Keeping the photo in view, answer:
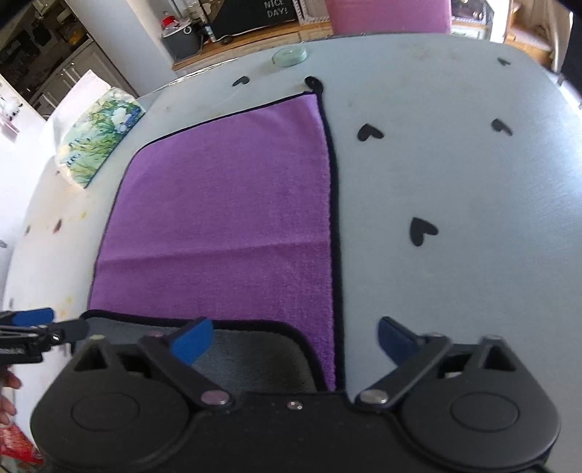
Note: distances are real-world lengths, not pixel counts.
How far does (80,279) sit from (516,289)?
0.479 meters

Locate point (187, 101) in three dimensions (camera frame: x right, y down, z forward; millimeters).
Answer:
(-174, -240, 356)

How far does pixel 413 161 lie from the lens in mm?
221

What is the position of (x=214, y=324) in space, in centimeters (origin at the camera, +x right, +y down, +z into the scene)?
(-6.5, 5.7, 20.2)

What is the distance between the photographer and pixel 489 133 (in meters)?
0.212

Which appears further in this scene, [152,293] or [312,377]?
[152,293]

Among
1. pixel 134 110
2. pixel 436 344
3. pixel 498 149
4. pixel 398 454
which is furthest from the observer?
pixel 134 110

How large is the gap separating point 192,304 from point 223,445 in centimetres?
19.3

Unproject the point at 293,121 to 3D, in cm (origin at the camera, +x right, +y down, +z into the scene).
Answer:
(-0.3, -14.0, 26.7)

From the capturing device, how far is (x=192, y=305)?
218mm

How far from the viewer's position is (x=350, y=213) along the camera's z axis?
0.714 feet

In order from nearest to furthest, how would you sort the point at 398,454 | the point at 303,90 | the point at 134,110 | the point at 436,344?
the point at 398,454 < the point at 436,344 < the point at 303,90 < the point at 134,110

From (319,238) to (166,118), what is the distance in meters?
0.331

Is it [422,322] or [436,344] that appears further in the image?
[422,322]

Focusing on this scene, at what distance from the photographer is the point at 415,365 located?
0.067 m

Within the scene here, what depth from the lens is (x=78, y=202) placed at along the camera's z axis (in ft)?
1.137

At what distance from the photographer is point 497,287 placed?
0.543 feet

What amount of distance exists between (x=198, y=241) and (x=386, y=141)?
20.2 centimetres

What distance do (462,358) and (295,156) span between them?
0.739 ft

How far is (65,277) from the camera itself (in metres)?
0.290

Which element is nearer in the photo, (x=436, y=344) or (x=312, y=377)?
(x=436, y=344)

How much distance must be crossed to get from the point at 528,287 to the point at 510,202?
3.06 inches

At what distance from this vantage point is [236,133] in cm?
28.3
